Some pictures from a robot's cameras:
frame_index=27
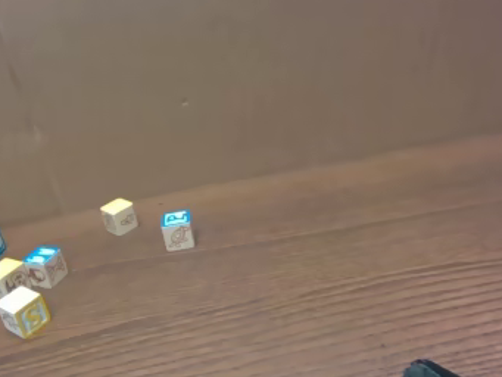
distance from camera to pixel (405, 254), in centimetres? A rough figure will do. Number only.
43
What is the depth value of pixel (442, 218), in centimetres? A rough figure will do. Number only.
48
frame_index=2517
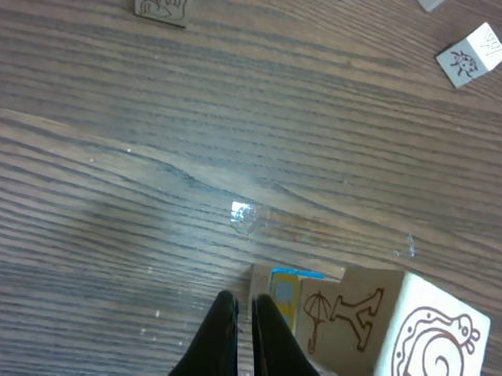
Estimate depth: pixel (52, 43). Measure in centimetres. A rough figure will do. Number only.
18
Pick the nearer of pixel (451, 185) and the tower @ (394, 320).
tower @ (394, 320)
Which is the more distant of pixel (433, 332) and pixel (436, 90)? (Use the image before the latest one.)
pixel (436, 90)
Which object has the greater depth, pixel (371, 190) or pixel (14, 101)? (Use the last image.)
pixel (371, 190)
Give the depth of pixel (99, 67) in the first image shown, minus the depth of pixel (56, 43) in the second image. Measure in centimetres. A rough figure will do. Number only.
37
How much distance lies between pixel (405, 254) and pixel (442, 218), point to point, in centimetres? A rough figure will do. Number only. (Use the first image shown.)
7
